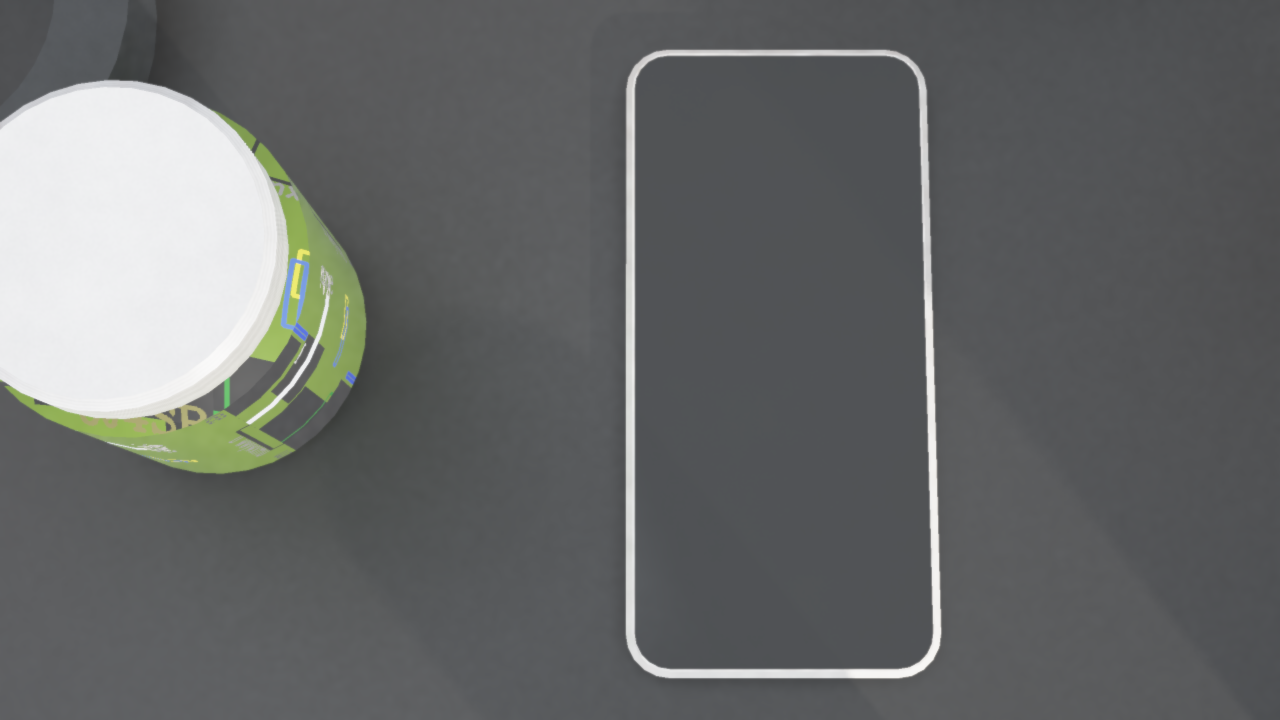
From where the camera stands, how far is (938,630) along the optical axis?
1.352 feet

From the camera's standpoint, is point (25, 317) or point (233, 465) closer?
point (25, 317)

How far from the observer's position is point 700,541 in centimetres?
41.4

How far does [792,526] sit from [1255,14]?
174 millimetres

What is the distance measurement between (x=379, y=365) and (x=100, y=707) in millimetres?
103

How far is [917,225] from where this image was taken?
1.398 ft

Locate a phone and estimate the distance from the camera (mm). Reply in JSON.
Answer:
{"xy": [779, 366], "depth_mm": 421}

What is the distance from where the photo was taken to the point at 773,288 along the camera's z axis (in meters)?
0.424

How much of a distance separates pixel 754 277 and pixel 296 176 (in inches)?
4.54

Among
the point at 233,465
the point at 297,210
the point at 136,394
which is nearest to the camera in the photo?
the point at 136,394

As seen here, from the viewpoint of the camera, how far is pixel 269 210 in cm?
33.4

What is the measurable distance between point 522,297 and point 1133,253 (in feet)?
0.490

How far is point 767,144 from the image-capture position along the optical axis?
1.409ft

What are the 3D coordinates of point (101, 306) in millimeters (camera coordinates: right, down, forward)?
(-100, -10, 330)

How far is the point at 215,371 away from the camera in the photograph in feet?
1.090

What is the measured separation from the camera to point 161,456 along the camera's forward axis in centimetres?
38.3

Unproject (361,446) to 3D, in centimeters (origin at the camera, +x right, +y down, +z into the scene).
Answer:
(-6.7, 2.1, 42.6)

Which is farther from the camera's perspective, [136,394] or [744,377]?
[744,377]
